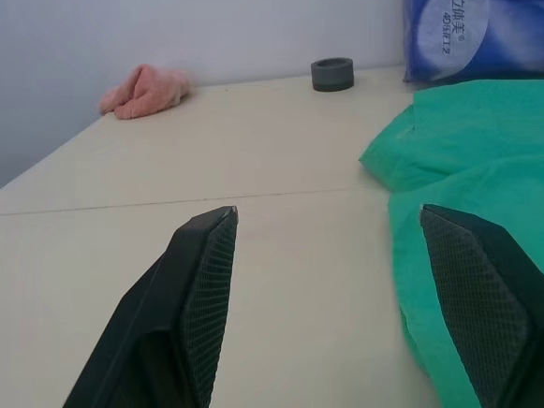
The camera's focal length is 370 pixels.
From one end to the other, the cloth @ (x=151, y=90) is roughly one hundred forty-five millimetres.
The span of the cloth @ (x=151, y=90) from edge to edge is seventy-one millimetres.
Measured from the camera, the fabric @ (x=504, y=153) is two hundred eighty-one millimetres away.
